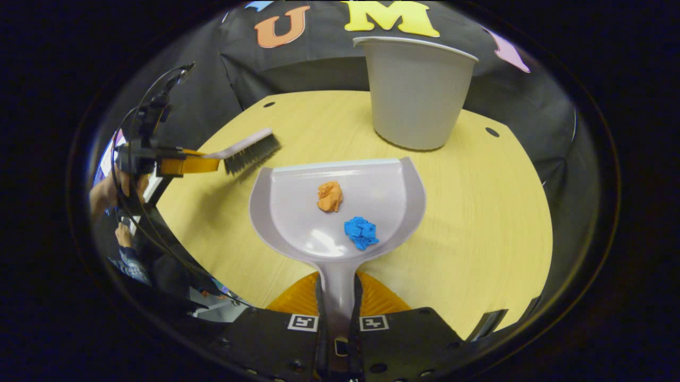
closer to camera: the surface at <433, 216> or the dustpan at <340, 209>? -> dustpan at <340, 209>
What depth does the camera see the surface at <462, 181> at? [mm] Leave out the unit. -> 248
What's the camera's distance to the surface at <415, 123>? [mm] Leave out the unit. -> 244
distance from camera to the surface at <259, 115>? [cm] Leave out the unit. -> 54.1
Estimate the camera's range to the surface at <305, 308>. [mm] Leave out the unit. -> 88
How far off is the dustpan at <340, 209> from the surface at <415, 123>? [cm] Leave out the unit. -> 21.4
